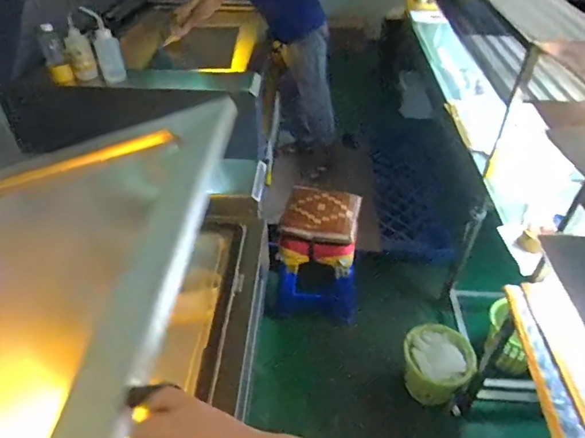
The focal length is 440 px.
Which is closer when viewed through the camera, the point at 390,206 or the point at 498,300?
the point at 498,300

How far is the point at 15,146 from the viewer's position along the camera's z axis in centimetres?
174.4

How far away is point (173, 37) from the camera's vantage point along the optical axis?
2359 mm

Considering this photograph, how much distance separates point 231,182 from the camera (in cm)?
122.0

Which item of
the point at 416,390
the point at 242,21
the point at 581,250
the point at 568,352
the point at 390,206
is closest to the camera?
the point at 581,250

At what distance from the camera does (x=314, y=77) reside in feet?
8.32

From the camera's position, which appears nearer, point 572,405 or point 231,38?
point 572,405

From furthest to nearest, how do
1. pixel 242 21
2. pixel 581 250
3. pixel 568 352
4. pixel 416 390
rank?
pixel 242 21, pixel 416 390, pixel 568 352, pixel 581 250

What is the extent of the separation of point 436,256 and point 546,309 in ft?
2.31

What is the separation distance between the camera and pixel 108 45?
1.57 metres

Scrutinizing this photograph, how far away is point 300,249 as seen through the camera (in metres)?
1.88

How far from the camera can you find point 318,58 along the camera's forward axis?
7.866ft

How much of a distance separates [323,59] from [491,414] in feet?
6.09

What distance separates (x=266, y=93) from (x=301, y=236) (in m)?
1.03

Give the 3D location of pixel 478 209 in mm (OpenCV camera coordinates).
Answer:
(729, -37, 1744)

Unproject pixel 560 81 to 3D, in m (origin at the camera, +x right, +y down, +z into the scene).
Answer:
(0.870, -0.447, 1.443)

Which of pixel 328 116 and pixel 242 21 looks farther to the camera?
pixel 328 116

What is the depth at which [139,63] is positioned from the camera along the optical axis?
2501 mm

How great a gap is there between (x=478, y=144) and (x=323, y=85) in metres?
0.97

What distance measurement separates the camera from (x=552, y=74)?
143.5 cm

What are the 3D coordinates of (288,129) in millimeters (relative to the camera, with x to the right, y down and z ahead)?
(-25, -590, 2937)

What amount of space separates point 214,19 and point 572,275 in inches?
85.02

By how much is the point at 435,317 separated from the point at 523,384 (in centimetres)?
49.9
